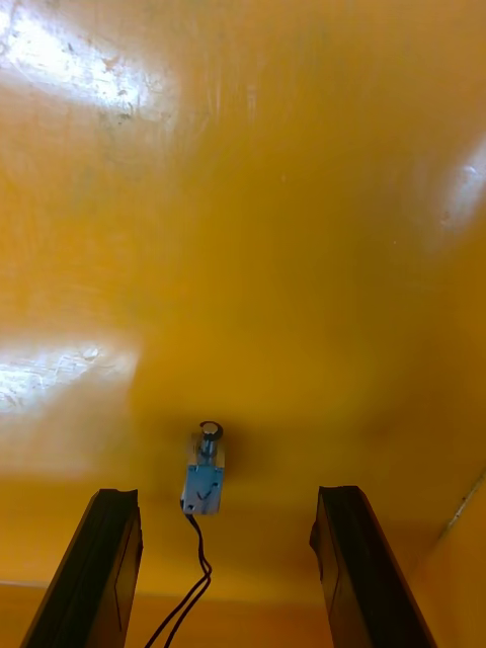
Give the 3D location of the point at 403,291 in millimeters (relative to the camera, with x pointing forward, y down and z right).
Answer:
(97, -6, 42)

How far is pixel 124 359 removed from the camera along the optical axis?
10.2 centimetres

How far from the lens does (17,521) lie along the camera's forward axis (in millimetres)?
126

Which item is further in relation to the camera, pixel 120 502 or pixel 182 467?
pixel 182 467

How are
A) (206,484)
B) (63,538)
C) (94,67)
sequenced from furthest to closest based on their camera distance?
1. (63,538)
2. (206,484)
3. (94,67)

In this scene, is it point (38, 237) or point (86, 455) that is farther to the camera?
point (86, 455)

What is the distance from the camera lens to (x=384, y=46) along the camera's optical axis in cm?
7.5

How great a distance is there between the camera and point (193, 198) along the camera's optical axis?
0.085m

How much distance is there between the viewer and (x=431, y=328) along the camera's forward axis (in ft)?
0.334

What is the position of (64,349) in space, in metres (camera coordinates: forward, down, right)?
(0.100, 0.009, -0.042)

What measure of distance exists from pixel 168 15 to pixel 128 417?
0.304ft

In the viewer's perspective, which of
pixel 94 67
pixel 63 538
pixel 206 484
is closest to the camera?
pixel 94 67

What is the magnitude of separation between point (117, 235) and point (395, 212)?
62 mm

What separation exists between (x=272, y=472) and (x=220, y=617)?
0.072m

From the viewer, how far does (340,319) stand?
0.326 ft

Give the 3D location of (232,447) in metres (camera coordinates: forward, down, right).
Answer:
(0.116, 0.039, 0.000)

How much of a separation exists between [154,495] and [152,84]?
112mm

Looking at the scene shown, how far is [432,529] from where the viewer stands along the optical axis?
5.40 inches

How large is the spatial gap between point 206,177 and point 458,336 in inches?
2.98

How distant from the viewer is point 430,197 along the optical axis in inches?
3.44

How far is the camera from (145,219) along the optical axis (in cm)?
8.7

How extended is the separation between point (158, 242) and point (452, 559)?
0.470ft

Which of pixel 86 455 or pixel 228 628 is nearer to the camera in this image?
pixel 86 455
